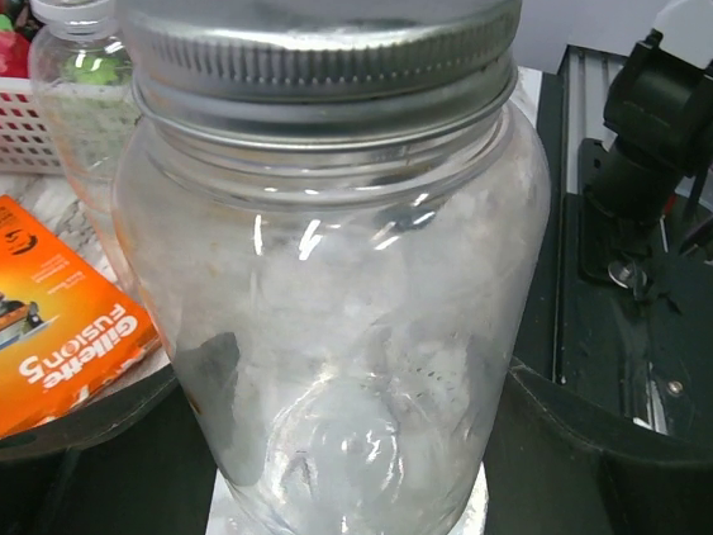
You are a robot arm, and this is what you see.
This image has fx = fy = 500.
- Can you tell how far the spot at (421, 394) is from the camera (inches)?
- Roughly 3.1in
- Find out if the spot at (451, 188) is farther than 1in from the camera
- Yes
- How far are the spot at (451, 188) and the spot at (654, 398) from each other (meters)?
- Roughly 0.329m
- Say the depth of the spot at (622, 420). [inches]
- Roughly 3.2in
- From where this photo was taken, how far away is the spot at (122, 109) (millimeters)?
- Roughly 229mm
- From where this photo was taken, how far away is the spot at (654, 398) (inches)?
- Roughly 12.5in
